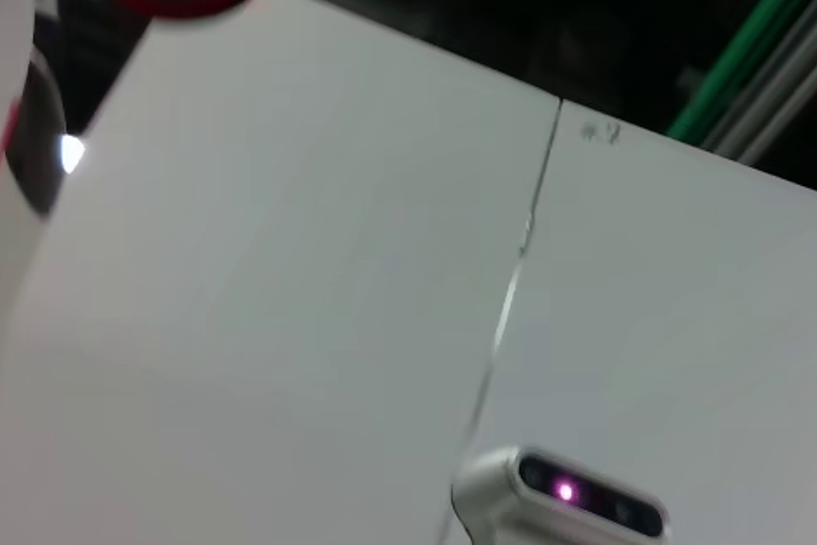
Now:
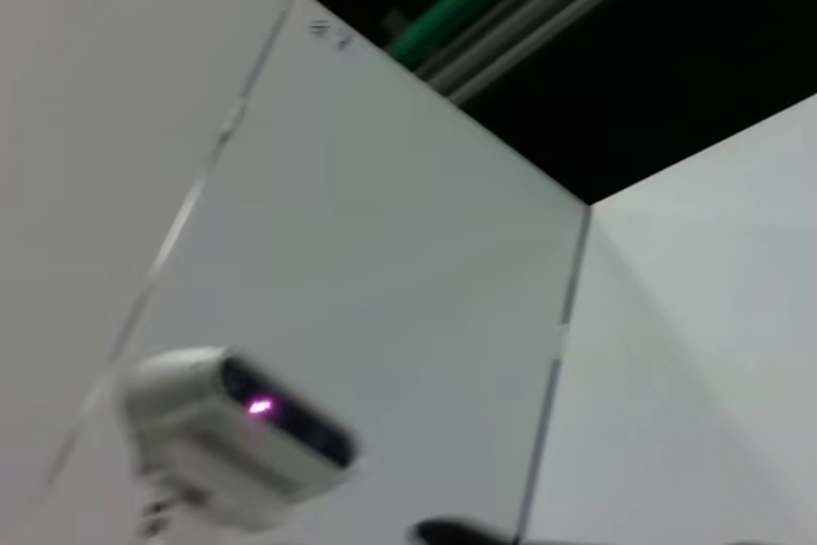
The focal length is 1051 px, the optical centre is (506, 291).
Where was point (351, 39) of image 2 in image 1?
[619, 131]
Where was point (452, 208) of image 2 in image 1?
[752, 259]
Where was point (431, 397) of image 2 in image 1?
[770, 450]
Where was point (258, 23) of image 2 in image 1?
[533, 140]
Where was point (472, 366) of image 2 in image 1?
[808, 411]
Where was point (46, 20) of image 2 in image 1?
[359, 192]
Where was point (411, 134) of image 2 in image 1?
[696, 199]
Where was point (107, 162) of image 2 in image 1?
[429, 299]
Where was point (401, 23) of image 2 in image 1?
[696, 78]
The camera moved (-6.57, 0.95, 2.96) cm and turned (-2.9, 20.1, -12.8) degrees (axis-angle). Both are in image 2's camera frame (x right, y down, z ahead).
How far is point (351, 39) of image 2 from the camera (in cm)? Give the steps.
Same point in image 1: (619, 131)
Lens distortion: small
Corrected for the turn = (619, 131) rotated by (2.9, -20.1, 12.8) degrees = (288, 60)
Shift in x = 288 - 351 = -63 px
Pixels from centre = 288 - 506 = -218 px
Depth = (focal length · move right - pixels from centre · move ahead) / shift = (1051 · (-6.57) - (-218) · 2.96) / (-63) = (-6905.07 - (-645.28)) / (-63) = -6259.79 / (-63) = 99.4 cm
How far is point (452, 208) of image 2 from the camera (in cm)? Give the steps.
Same point in image 1: (752, 259)
Lens distortion: small
Corrected for the turn = (752, 259) rotated by (2.9, -20.1, 12.8) degrees = (388, 220)
Shift in x = 388 - 452 = -64 px
Pixels from centre = 388 - 506 = -118 px
Depth = (focal length · move right - pixels from centre · move ahead) / shift = (1051 · (-6.57) - (-118) · 2.96) / (-64) = (-6905.07 - (-349.28)) / (-64) = -6555.79 / (-64) = 102.4 cm
